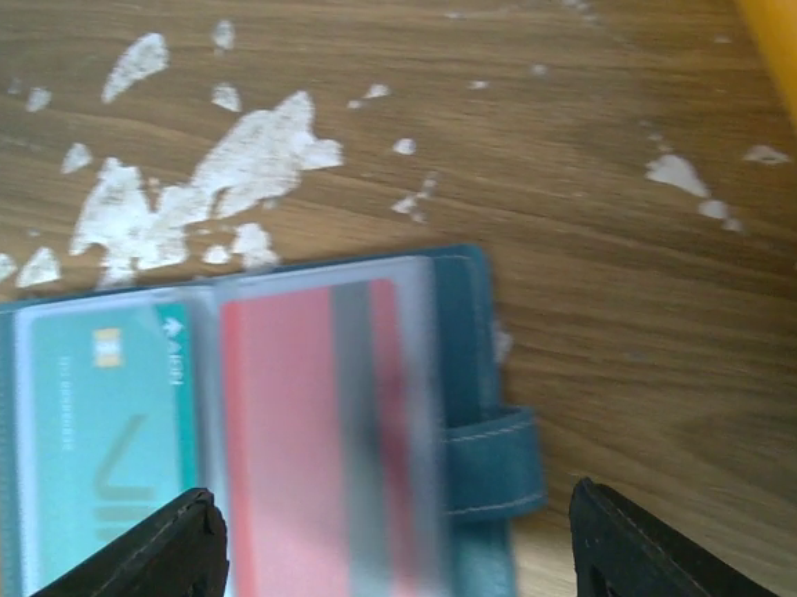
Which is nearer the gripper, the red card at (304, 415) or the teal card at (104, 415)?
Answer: The red card.
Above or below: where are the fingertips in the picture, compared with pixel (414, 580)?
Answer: Above.
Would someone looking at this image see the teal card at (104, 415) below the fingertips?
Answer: No.
